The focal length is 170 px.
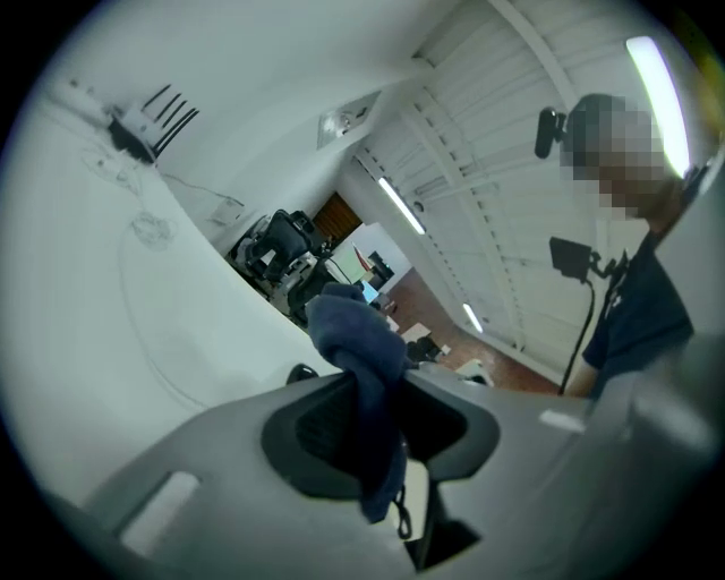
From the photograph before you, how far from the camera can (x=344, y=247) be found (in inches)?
56.26

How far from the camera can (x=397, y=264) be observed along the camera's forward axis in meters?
5.79

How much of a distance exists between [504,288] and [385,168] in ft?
9.89

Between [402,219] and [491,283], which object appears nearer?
[491,283]

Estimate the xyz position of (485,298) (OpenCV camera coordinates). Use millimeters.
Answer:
(2658, 239, 3504)

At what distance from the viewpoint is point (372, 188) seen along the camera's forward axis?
10.853 feet

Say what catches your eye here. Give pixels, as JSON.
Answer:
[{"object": "dark blue cloth", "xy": [352, 334]}]

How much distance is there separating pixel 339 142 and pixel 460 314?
204.35 inches

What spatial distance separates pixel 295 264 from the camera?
2.00 meters

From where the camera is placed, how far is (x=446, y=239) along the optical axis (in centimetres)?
314.6

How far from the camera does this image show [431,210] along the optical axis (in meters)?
2.83

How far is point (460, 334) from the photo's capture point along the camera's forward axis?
16.372ft

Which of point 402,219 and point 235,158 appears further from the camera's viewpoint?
point 402,219

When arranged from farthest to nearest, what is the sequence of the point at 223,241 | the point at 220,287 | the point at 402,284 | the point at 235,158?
the point at 402,284 → the point at 223,241 → the point at 235,158 → the point at 220,287

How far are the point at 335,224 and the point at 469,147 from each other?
159.21 inches

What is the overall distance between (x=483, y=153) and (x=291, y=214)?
211.6cm

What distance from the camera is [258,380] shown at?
22.8 cm

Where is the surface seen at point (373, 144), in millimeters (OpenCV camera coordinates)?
(62, -2502, 2463)
